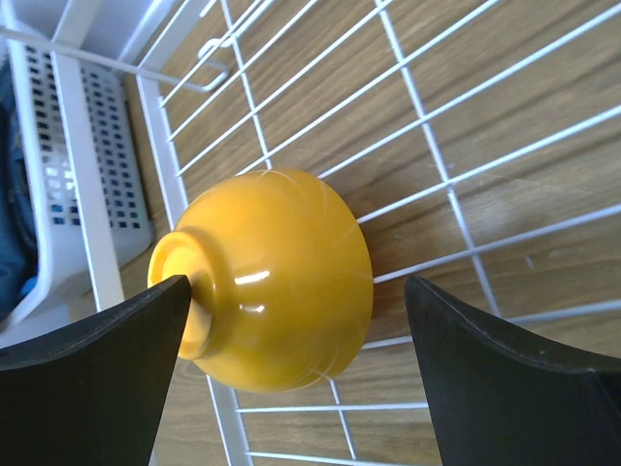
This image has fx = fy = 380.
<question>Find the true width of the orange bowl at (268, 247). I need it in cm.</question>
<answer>About 7.1 centimetres.</answer>
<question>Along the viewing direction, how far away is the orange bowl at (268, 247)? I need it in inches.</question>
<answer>About 5.3 inches.</answer>
